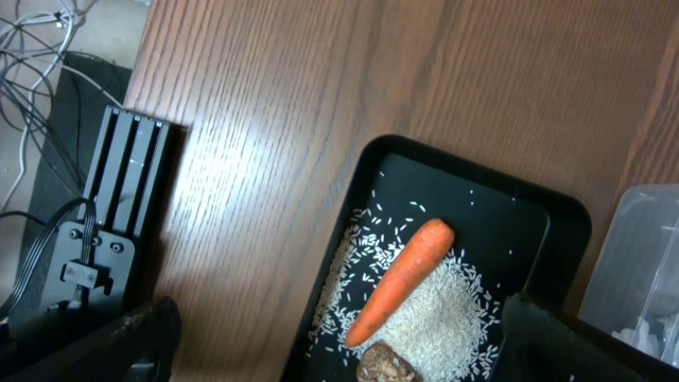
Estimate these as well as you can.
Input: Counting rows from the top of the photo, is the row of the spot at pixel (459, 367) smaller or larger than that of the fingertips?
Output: The row number is larger for the spot at pixel (459, 367).
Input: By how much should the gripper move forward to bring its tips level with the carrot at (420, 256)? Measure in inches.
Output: Looks like 6.1 in.
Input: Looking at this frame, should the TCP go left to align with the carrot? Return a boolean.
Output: False
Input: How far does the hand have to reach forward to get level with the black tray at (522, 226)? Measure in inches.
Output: Around 7.3 in forward.
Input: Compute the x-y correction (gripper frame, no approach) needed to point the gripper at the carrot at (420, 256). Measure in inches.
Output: Shift 2.5 in right and 3.8 in down.
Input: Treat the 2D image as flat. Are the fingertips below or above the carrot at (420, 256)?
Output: The fingertips appear below the carrot at (420, 256) in the 2D image.
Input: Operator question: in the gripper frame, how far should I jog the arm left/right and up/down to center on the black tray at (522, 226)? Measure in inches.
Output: You'd move 6.2 in right and 3.4 in down.
